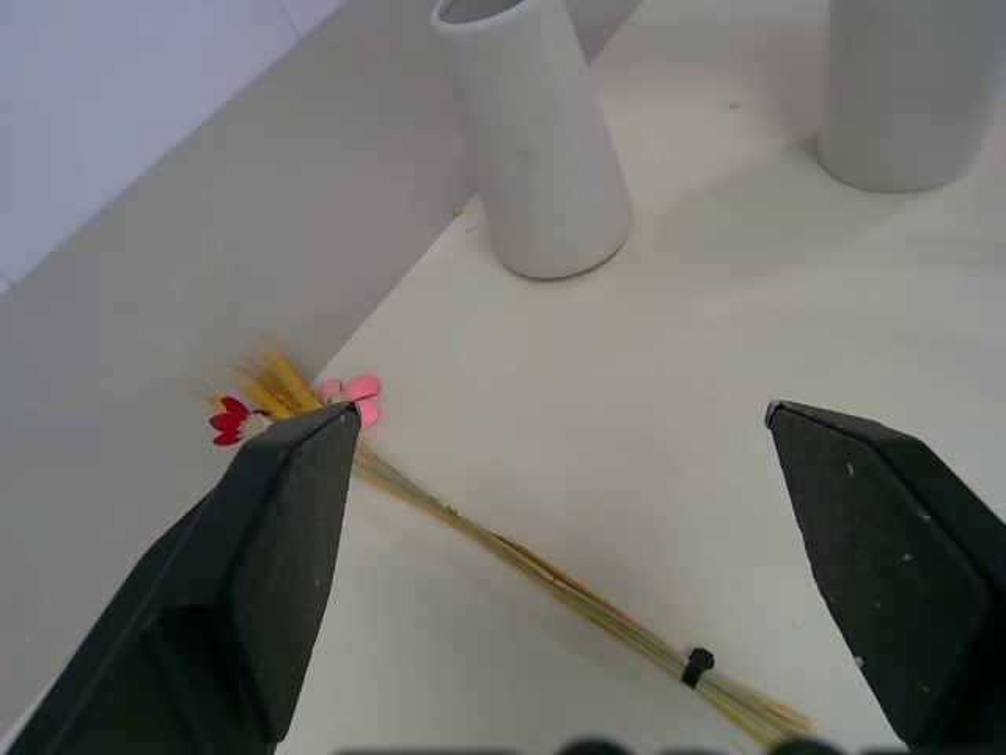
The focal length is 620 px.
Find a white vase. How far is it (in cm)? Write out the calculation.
Location: (550, 181)
Edges: (468, 148), (599, 112)
Size in the image = sqrt((599 - 468)^2 + (148 - 112)^2) = 136 px
True size ≈ 6.5 cm
Distance from the camera = focal length * true size / size in the image = 620 * 6.5 / 136 = 29.6 cm
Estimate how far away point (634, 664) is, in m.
0.235
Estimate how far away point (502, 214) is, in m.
0.326
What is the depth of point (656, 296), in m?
0.337
